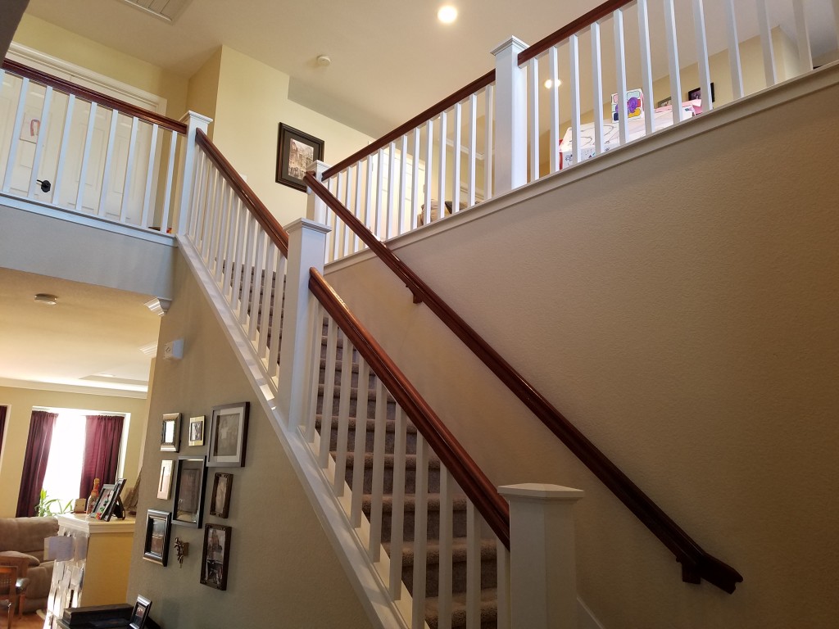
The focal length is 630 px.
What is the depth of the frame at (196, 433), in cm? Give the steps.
Edges: (197, 416), (196, 446)
Actual size ≈ 17.1 cm
Apparent size = √((197 − 196)² + (446 − 416)²) = 30 px
Depth = focal length × actual size ÷ apparent size = 630 × 17.1 ÷ 30 = 359.1 cm
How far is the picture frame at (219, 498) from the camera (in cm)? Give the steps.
Edges: (224, 472), (218, 517)
Actual size ≈ 23.0 cm
Apparent size = √((224 − 218)² + (517 − 472)²) = 45 px
Depth = focal length × actual size ÷ apparent size = 630 × 23.0 ÷ 45 = 322.0 cm
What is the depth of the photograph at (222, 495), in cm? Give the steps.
Edges: (224, 472), (218, 517)
Actual size ≈ 23.0 cm
Apparent size = √((224 − 218)² + (517 − 472)²) = 45 px
Depth = focal length × actual size ÷ apparent size = 630 × 23.0 ÷ 45 = 322.0 cm
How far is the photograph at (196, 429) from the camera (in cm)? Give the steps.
Edges: (197, 416), (197, 446)
Actual size ≈ 17.1 cm
Apparent size = 446 − 416 = 30 px
Depth = focal length × actual size ÷ apparent size = 630 × 17.1 ÷ 30 = 359.1 cm
